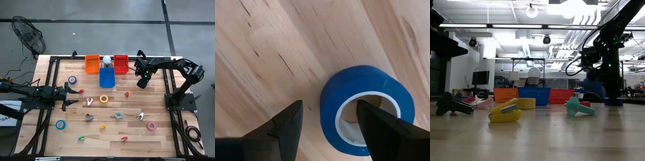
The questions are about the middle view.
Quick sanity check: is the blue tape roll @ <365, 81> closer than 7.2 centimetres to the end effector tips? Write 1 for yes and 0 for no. 1
